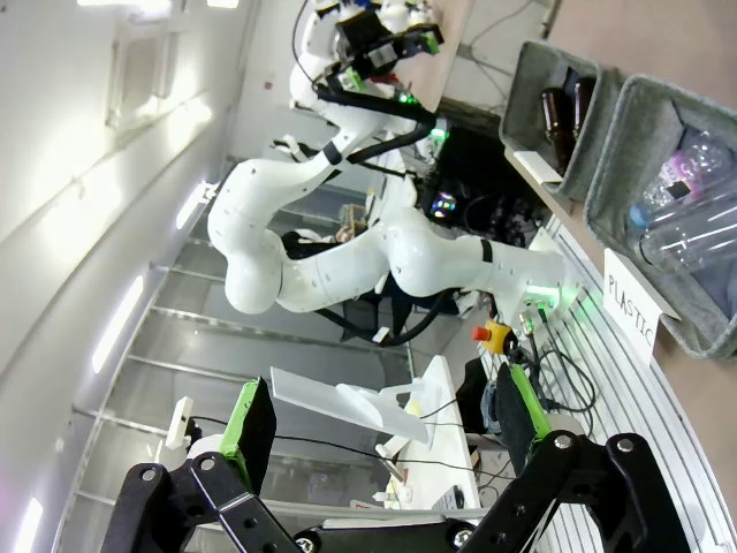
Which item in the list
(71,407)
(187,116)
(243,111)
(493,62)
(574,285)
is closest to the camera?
(574,285)

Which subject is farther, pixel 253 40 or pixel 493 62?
pixel 253 40

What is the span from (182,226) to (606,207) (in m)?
3.745

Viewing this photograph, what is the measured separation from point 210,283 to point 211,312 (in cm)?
31.3

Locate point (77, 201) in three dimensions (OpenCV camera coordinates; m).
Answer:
(-1.659, -0.477, 1.958)

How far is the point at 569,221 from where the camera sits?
0.658 meters

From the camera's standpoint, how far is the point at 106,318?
2.517 meters

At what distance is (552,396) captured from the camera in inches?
32.09

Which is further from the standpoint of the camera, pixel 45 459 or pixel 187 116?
pixel 187 116

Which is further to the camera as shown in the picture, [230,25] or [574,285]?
[230,25]

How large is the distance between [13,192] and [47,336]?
0.868 metres

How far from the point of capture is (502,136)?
74.9 cm

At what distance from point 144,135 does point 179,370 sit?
1.691 meters

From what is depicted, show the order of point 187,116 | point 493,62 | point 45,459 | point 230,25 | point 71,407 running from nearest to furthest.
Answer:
point 493,62
point 45,459
point 71,407
point 187,116
point 230,25

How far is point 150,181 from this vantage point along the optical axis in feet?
9.311

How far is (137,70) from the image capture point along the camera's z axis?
7.321ft

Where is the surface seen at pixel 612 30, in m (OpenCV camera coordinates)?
(0.441, -0.460, 0.569)

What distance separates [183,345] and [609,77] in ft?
10.110

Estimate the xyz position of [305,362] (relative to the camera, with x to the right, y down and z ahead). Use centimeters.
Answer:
(-50.1, 61.6, 327.7)

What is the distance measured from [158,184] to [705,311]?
3.472 m

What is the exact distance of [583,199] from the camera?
575 millimetres

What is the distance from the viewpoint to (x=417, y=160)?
6.593ft

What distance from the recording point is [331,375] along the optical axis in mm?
3277
